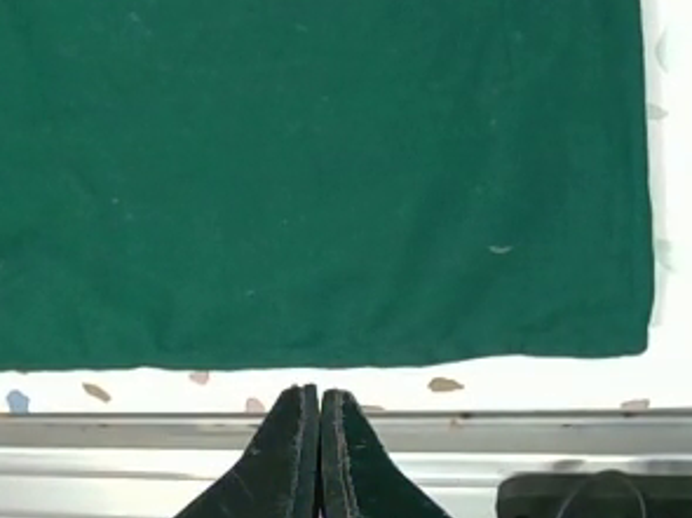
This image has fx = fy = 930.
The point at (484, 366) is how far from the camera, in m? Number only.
0.326
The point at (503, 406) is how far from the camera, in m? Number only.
0.335
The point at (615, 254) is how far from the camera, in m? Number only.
0.281
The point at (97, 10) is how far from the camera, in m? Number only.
0.283
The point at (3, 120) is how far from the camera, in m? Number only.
0.312
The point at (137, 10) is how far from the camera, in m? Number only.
0.279
